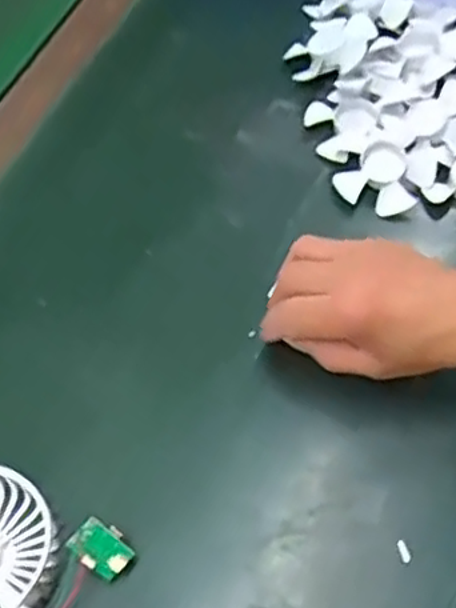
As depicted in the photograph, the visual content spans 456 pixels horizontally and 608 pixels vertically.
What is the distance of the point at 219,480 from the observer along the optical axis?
43.7cm

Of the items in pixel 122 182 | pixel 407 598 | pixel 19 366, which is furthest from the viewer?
pixel 122 182

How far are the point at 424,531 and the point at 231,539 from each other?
0.110 m

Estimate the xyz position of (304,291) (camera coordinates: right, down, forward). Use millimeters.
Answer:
(43, -6, 417)

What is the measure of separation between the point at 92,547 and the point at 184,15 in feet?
1.400

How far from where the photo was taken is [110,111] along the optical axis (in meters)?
0.573

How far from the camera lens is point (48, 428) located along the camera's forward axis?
18.52 inches

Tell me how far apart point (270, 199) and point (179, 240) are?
0.235 ft

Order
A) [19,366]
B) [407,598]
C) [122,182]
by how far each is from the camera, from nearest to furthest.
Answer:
[407,598], [19,366], [122,182]

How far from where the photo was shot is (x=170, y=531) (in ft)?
1.386

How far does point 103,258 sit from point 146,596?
0.223m

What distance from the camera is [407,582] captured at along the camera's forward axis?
39.2 cm

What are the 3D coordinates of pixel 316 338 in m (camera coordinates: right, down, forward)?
(0.050, 0.020, 0.416)

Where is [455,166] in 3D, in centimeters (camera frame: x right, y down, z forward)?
(16.1, -9.7, 52.2)

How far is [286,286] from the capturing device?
42.9 cm

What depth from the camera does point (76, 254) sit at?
1.722 ft

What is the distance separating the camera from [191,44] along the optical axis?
622mm

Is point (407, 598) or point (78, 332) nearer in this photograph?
point (407, 598)

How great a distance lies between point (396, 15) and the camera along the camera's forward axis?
22.78 inches

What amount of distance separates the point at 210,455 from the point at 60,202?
208 mm

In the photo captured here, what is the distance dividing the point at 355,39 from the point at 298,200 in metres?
0.139

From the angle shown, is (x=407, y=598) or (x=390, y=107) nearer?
(x=407, y=598)
